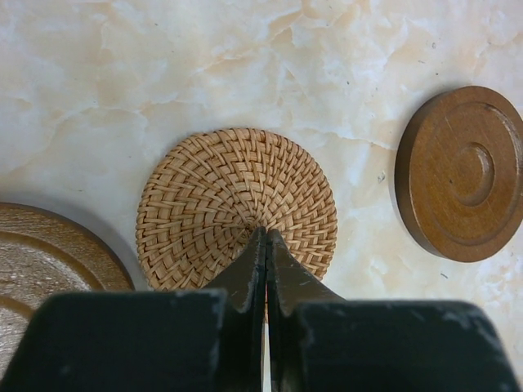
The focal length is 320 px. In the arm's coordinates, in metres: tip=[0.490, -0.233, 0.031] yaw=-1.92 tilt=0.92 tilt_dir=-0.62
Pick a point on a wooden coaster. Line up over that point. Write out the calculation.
Wooden coaster: at (462, 173)
Spot straight below the gripper: (260, 235)
Gap right in the picture ≈ 0.131 m
Gap up in the picture ≈ 0.033 m
Picture right, in the arm's axes = (cos(yaw), sin(yaw)) = (cos(-1.92), sin(-1.92)) = (-0.342, -0.940)
Picture up, in the arm's axes = (-sin(yaw), cos(yaw)) = (0.940, -0.342)
Move = gap right × picture right + gap up × picture up = 0.131 × (-0.342, -0.940) + 0.033 × (0.940, -0.342) = (-0.014, -0.134) m
Target = tip + move = (0.490, -0.233) + (-0.014, -0.134) = (0.476, -0.367) m
Length of the move = √((-0.014)² + (-0.134)²) = 0.135 m
Lined up to begin with (within 0.02 m)? 0.135 ≥ 0.02, so no
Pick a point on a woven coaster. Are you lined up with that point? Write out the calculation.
Woven coaster: at (221, 196)
Spot straight below the gripper: (260, 235)
Gap right in the picture ≈ -0.021 m
Gap up in the picture ≈ 0.019 m
Picture right, in the arm's axes = (cos(yaw), sin(yaw)) = (cos(-1.92), sin(-1.92)) = (-0.342, -0.940)
Picture up, in the arm's axes = (-sin(yaw), cos(yaw)) = (0.940, -0.342)
Move = gap right × picture right + gap up × picture up = -0.021 × (-0.342, -0.940) + 0.019 × (0.940, -0.342) = (0.025, 0.013) m
Target = tip + move = (0.490, -0.233) + (0.025, 0.013) = (0.515, -0.220) m
Length of the move = √(0.025² + 0.013²) = 0.028 m
Lined up (within 0.02 m)? 0.028 ≥ 0.02, so no
